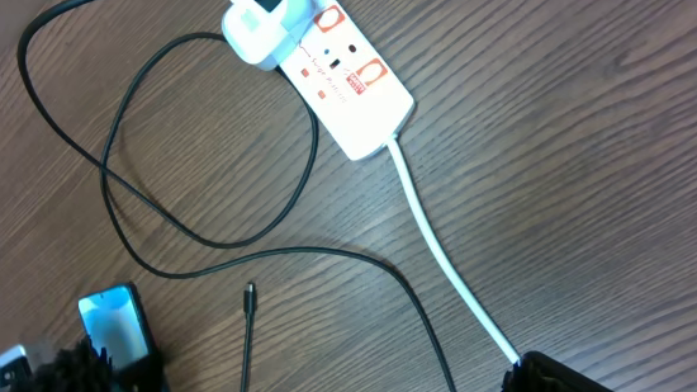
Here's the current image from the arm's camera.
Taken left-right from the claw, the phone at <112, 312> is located 21.3 cm left.
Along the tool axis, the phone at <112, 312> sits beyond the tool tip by 27.0 cm.
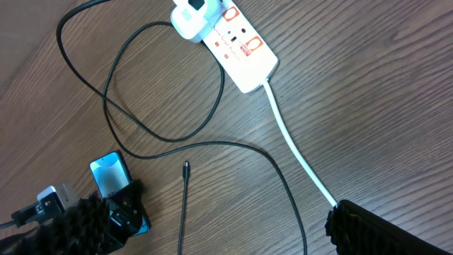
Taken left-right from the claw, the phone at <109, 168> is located 21.3 cm left.
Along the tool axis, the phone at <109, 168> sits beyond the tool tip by 27.7 cm.
